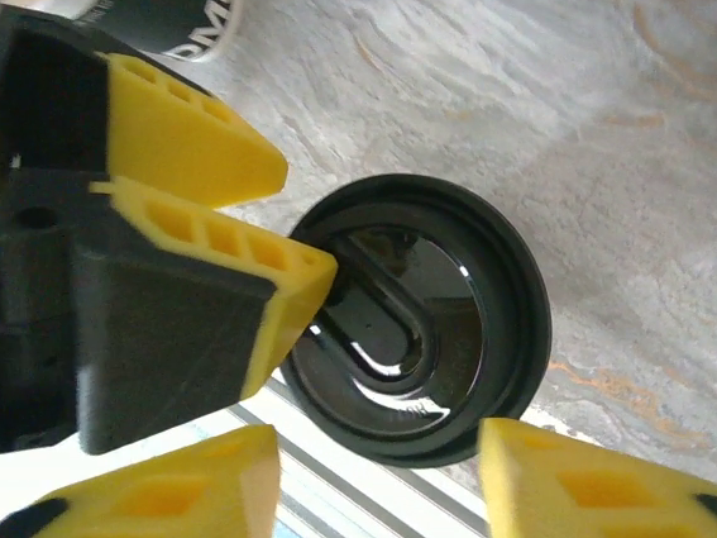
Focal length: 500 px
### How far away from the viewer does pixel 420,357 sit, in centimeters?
13.4 centimeters

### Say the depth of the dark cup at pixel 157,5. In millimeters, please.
236 millimeters

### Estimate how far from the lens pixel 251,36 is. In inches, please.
11.4 inches

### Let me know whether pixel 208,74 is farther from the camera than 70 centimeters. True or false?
false

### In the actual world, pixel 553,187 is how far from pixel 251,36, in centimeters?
19.5 centimeters

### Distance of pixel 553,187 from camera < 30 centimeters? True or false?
true

